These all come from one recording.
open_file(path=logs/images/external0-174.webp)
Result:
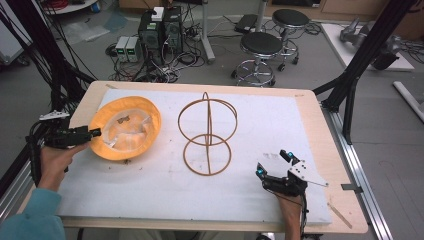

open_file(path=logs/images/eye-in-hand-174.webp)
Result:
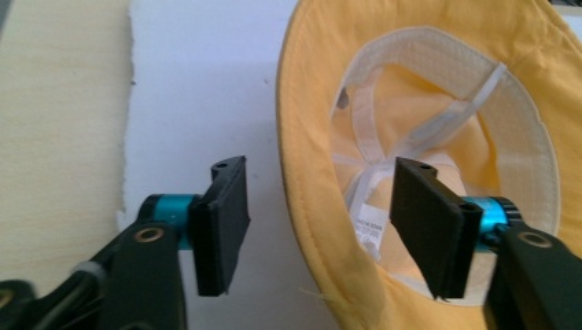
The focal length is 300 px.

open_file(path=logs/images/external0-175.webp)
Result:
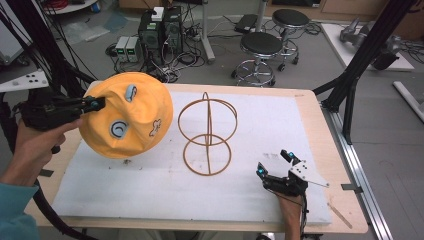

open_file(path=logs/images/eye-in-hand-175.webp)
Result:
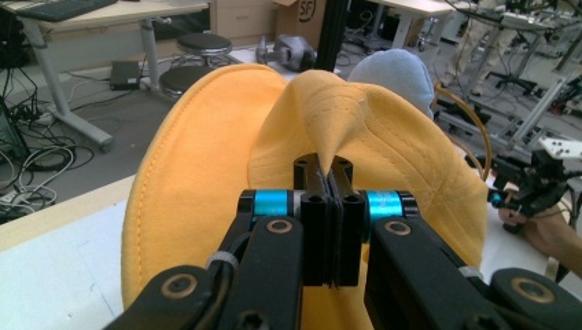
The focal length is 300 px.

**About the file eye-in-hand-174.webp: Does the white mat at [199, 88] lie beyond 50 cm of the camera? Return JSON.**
{"answer": false}

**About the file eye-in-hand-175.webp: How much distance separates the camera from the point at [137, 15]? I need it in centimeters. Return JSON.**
{"answer_cm": 134}

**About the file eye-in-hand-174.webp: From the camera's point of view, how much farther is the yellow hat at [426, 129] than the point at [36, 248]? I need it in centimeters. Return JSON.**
{"answer_cm": 5}

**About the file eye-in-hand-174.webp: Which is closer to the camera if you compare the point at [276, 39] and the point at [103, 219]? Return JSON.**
{"answer": "point at [103, 219]"}

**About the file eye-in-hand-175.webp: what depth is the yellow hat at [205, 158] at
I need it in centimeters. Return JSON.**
{"answer_cm": 16}

